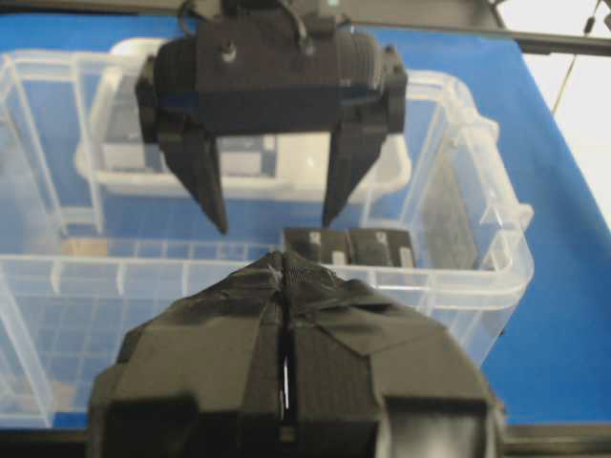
The depth of pixel (516, 323) is 0.454m.
From the viewpoint, pixel (453, 46) is farther than pixel (288, 31) by approximately 0.468m.
The estimated depth of pixel (24, 80) from the camera is 0.399m.
